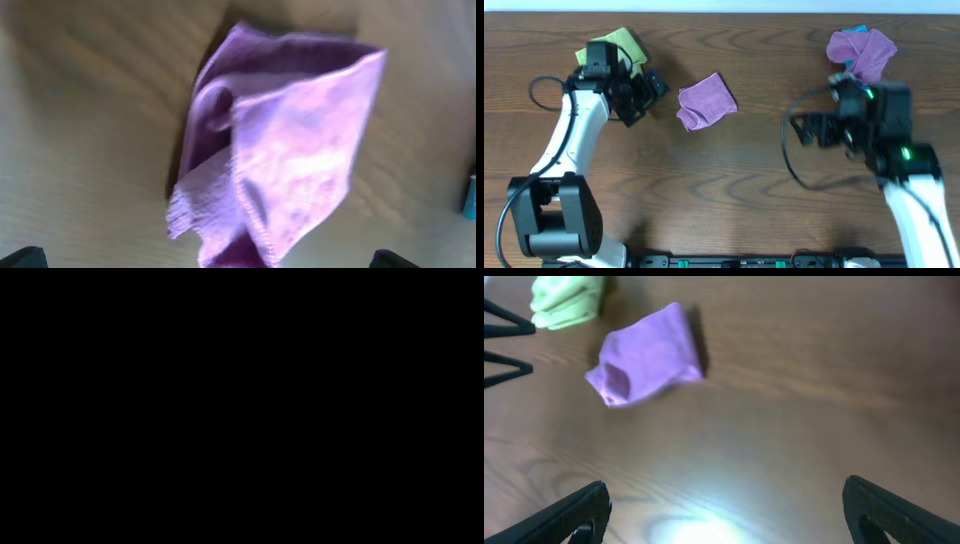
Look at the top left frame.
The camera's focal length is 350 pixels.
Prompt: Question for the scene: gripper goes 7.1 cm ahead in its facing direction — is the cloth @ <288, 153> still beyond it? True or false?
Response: true

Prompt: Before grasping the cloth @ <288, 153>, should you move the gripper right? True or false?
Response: true

